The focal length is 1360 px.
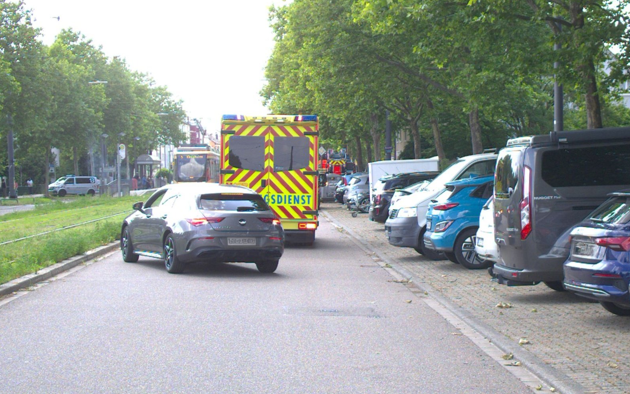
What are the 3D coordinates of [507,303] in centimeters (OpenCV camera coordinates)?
(239, 131, 1686)

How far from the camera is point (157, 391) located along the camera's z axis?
9.79 m

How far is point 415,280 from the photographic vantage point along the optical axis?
2100 centimetres

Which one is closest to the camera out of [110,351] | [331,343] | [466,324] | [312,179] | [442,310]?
[110,351]

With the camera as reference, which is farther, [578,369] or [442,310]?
[442,310]

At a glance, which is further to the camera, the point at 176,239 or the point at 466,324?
the point at 176,239

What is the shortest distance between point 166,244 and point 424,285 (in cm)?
617

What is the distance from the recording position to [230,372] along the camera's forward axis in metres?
10.8

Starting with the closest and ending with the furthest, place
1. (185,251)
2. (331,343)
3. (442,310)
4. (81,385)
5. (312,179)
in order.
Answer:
(81,385)
(331,343)
(442,310)
(185,251)
(312,179)

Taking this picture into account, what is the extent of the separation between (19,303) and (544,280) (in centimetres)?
626

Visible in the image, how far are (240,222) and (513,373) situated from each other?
1054 centimetres

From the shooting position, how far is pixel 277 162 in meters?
29.8

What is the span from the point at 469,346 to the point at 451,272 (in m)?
9.29

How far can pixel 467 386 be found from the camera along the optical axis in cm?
1023

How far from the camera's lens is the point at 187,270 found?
70.8 ft

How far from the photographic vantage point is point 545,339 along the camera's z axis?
13.1 metres

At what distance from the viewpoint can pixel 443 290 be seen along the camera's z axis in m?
18.9

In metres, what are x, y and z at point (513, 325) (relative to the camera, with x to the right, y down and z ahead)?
(2.11, 1.36, 14.49)

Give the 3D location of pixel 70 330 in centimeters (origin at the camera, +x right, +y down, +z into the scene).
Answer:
(-241, 132, 1349)

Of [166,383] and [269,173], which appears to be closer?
[166,383]

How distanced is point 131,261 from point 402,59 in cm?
3947

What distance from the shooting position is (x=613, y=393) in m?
9.70

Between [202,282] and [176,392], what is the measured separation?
998 cm
